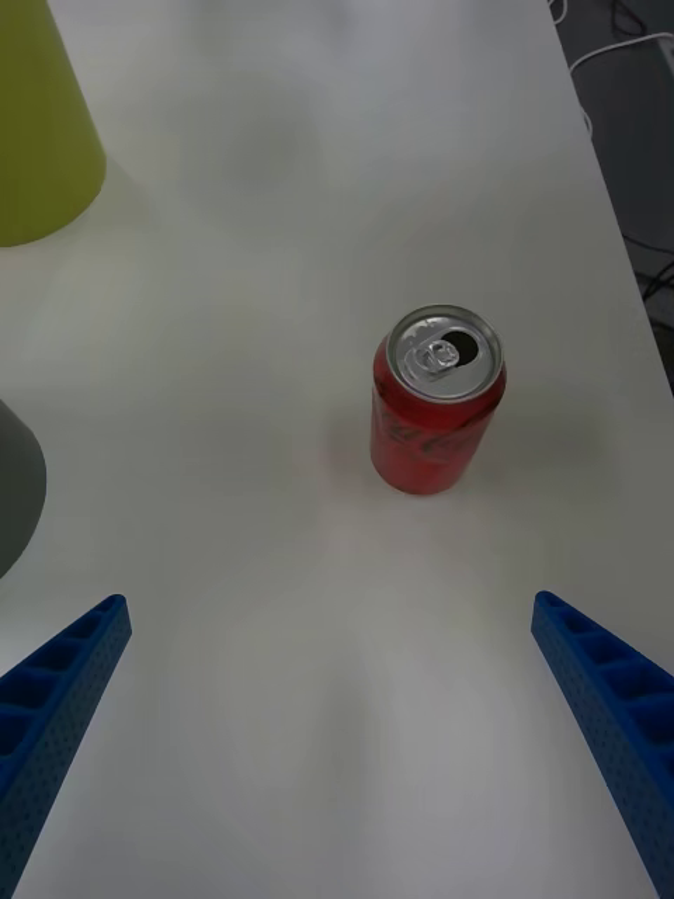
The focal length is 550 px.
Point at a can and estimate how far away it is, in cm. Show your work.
Pixel: (434, 391)
Opposite edges: (374, 397), (498, 402)
Apparent size = sqrt((498 - 374)^2 + (402 - 397)^2) = 124 px
Actual size ≈ 6.0 cm
Distance = focal length * actual size / apparent size = 550 * 6.0 / 124 = 26.6 cm
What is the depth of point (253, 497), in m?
0.364
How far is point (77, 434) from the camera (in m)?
0.390
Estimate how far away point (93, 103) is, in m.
0.532
